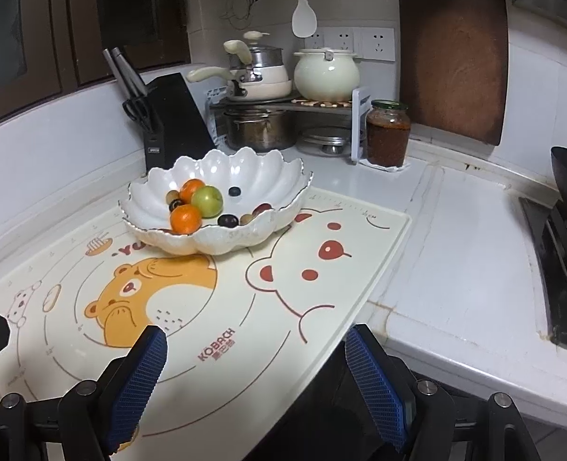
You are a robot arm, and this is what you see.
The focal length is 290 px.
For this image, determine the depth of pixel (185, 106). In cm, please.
The depth is 58.0 centimetres.
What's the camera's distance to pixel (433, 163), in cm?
66.2 centimetres, roughly.
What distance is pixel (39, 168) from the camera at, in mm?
Close to 430 millimetres.
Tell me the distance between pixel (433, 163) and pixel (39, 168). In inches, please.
roughly 35.9 inches
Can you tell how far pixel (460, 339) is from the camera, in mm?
Looks like 247 millimetres.
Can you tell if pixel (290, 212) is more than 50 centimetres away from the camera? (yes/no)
No
